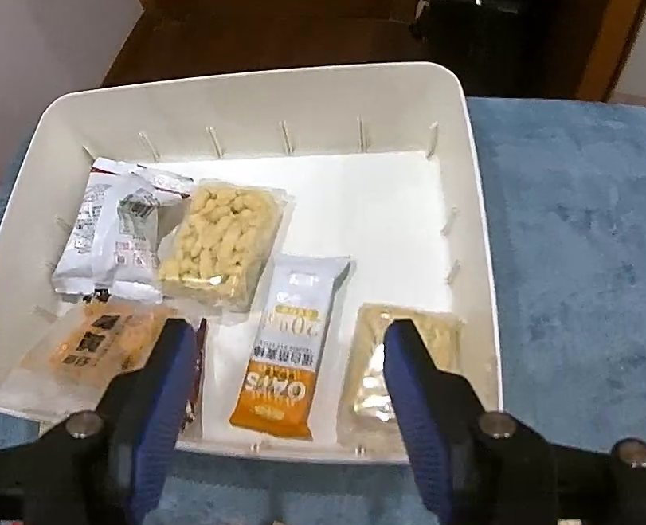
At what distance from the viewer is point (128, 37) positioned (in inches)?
56.20

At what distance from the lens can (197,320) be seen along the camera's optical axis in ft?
1.081

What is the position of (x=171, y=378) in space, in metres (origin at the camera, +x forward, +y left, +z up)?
(0.098, 0.032, -0.025)

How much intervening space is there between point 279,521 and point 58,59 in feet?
4.271

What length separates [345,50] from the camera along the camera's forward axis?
1.387 metres

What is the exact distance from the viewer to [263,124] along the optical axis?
366 millimetres

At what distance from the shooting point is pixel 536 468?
0.064m

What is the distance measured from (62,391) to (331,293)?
183 mm

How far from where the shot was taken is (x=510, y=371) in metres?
0.305

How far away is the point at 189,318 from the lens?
12.74 inches

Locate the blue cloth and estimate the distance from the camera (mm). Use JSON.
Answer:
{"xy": [598, 261], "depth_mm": 327}

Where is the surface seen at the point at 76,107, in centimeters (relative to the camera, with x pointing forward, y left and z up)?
(34.3, 19.9, 12.1)

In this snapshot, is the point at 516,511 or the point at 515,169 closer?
the point at 516,511

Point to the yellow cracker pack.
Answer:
(369, 379)

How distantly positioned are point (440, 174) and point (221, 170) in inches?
7.08

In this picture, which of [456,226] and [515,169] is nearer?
[456,226]

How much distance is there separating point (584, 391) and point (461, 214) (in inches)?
5.93

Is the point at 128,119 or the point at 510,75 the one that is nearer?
the point at 128,119

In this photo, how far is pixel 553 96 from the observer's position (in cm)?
90.2
